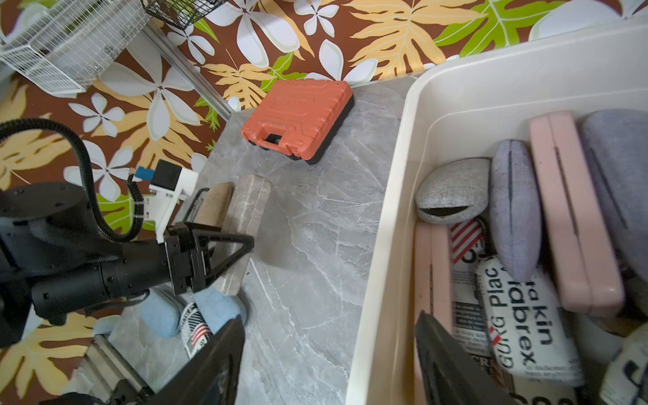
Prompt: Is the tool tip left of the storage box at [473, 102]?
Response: Yes

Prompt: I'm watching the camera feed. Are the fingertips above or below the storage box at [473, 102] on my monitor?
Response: Below

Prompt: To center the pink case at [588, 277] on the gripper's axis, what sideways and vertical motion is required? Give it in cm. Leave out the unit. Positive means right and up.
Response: [18.4, -2.7]

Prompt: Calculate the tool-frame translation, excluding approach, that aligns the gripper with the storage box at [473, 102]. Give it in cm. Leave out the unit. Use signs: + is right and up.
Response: [15.8, 6.9]

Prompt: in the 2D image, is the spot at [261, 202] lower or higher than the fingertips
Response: Higher

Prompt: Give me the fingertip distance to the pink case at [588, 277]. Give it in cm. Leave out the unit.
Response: 19.5

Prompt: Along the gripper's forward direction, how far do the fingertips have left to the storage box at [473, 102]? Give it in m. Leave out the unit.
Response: 0.199

